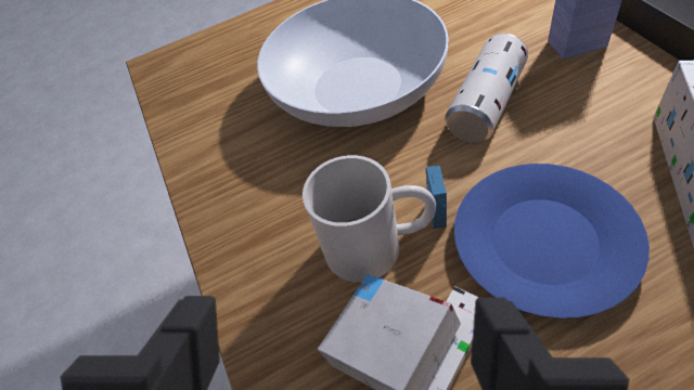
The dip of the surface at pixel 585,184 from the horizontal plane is 19°.
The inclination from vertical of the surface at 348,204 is 0°.
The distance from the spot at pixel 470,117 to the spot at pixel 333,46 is 9.7 in.
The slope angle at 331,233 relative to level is 90°.
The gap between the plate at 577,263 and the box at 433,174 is 0.3 in.
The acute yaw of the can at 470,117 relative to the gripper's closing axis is 62°.
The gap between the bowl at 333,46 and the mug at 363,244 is 3.6 in.
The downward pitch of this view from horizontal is 51°.
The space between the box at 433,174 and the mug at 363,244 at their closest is 0.2 in.
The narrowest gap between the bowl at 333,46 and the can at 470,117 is 1.1 in.
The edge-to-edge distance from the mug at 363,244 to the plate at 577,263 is 1.0 in.
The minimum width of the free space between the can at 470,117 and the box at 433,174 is 3.2 in.
